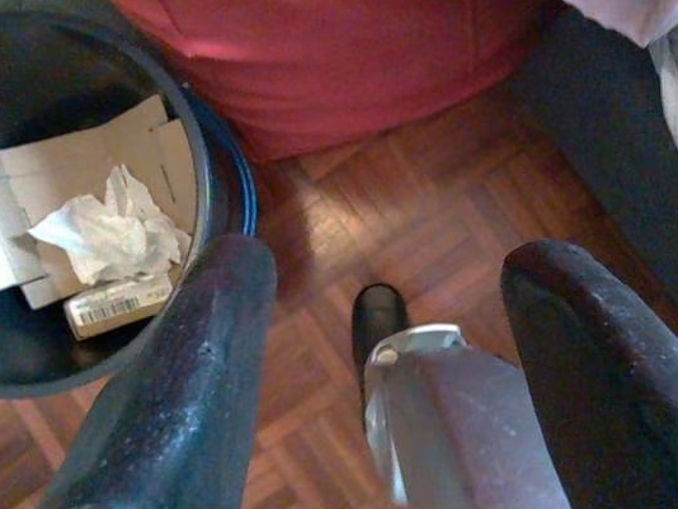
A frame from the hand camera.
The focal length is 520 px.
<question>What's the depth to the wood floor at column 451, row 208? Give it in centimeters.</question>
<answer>Approximately 63.2 centimeters.</answer>
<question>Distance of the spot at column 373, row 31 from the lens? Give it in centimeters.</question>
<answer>Approximately 41.1 centimeters.</answer>
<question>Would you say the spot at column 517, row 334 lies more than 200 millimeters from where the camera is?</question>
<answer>No.</answer>
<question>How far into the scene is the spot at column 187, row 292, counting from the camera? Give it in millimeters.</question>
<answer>Approximately 75 millimeters.</answer>
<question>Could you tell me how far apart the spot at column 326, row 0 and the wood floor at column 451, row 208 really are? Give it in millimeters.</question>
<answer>Approximately 335 millimeters.</answer>
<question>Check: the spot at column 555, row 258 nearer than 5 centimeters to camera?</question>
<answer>No.</answer>
